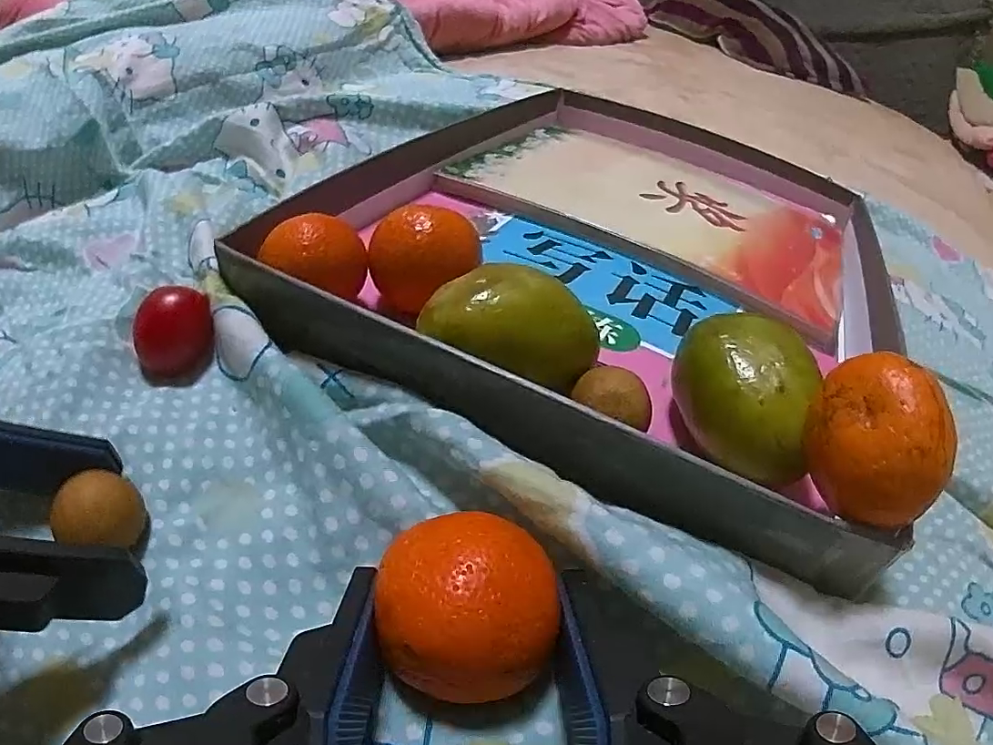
Q: To look directly at the shallow grey cardboard tray @ column 666, row 480, should a person facing the camera head-on turn left or right? Return JSON.
A: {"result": "left"}
Q: To centre the shallow grey cardboard tray @ column 666, row 480 in the shot, which way should the camera pan, left or right? Return JSON.
A: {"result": "right"}
